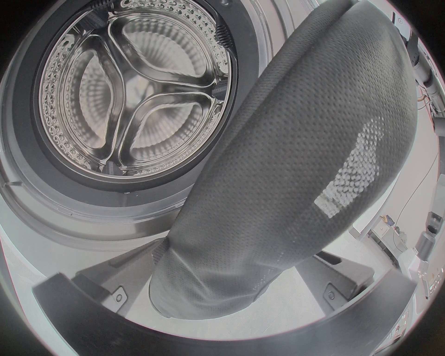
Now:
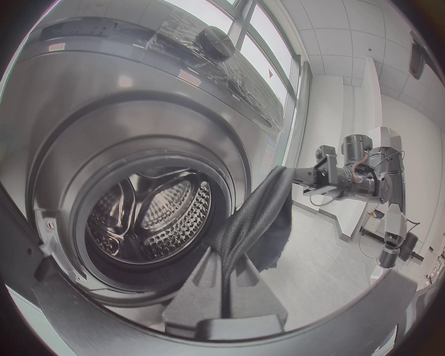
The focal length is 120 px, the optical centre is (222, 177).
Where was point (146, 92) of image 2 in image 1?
out of view
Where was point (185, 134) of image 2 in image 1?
out of view
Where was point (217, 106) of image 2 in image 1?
out of view
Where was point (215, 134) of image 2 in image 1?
out of view
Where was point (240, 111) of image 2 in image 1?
out of view
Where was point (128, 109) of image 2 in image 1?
out of view
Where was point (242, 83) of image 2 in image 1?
out of view
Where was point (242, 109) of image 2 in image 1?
out of view
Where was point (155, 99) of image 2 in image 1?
out of view
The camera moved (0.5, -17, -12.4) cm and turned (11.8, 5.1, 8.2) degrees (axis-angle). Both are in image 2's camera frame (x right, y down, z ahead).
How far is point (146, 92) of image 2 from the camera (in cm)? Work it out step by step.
In image 1: out of view, so can't triangulate
Depth ≈ 10.3 cm
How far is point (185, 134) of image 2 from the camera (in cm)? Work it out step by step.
In image 1: out of view, so can't triangulate
Depth ≈ 16.3 cm
